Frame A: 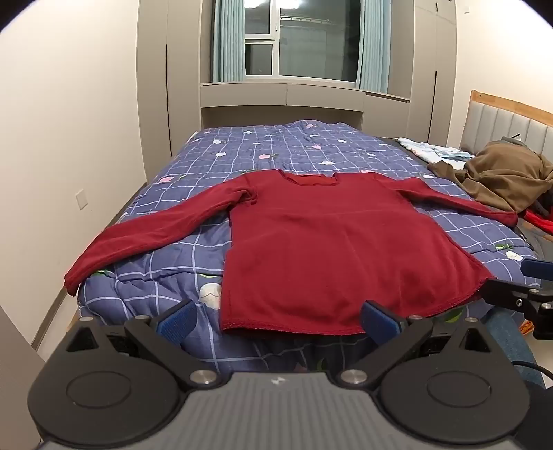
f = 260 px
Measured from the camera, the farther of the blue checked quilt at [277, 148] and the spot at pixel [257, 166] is the blue checked quilt at [277, 148].
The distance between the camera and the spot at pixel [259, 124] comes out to 80 in.
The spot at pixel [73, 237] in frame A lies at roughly 40 in from the camera.
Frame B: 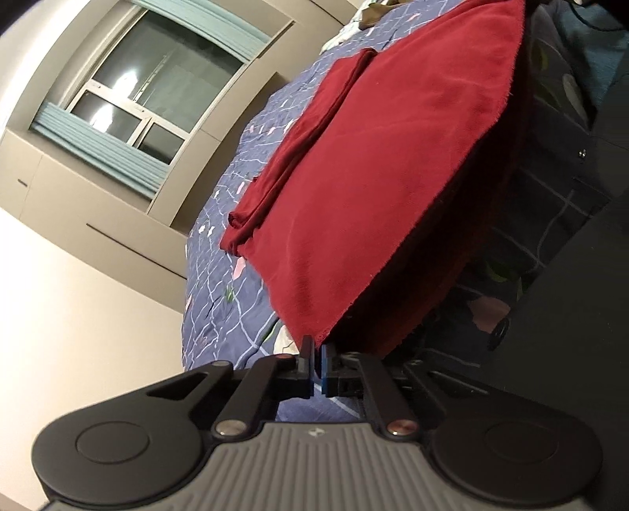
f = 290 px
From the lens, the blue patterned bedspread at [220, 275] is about 20 in away.
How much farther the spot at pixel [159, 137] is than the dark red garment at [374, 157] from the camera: 74 in.
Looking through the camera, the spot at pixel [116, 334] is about 52 in away.
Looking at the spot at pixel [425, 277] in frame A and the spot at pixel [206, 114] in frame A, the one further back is the spot at pixel [206, 114] in frame A.
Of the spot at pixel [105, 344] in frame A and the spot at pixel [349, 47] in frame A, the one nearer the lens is the spot at pixel [105, 344] in frame A.
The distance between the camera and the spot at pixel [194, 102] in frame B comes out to 87 in.
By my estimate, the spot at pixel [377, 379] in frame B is 3 in from the camera.
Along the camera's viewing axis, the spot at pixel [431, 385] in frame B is 3 in out.
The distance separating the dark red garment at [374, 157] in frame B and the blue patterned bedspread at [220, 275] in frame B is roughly 14 in.
